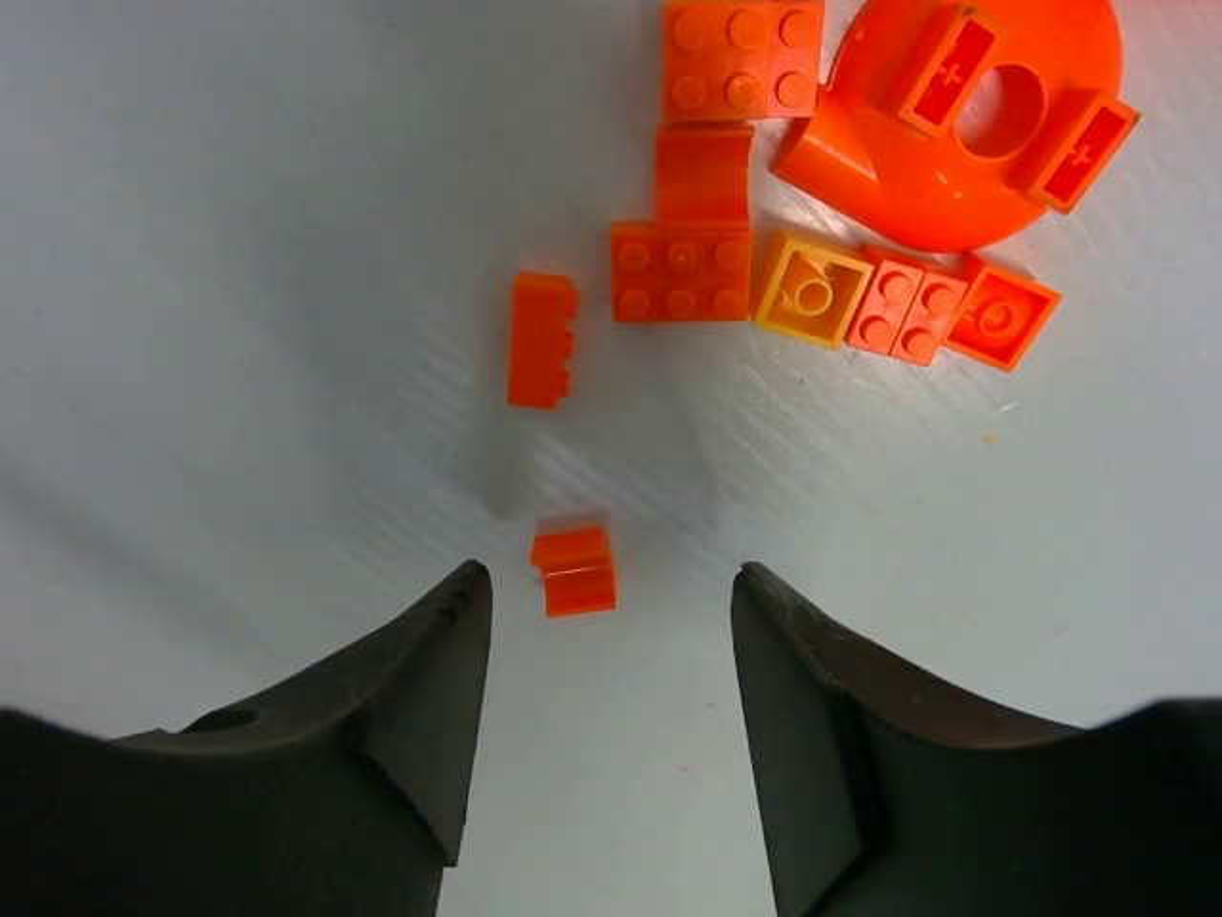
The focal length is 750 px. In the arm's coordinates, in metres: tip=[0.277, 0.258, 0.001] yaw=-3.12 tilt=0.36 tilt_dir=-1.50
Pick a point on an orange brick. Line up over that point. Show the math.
Orange brick: at (673, 272)
Going straight down, the gripper lands at: (612, 534)
Gap right in the image ≈ 0.011 m
Gap up in the image ≈ 0.059 m
Image right, in the arm's axes = (cos(yaw), sin(yaw)) = (cos(-3.12), sin(-3.12)) = (-1.000, -0.022)
Image up, in the arm's axes = (-sin(yaw), cos(yaw)) = (0.022, -1.000)
Move = gap right * image right + gap up * image up = 0.011 * (-1.000, -0.022) + 0.059 * (0.022, -1.000) = (-0.010, -0.059) m
Target = tip + move = (0.277, 0.258) + (-0.010, -0.059) = (0.267, 0.199) m
Distance to move = sqrt((-0.010)^2 + (-0.059)^2) = 0.060 m
Already lined up (within 0.02 m)? 0.060 >= 0.02, so no
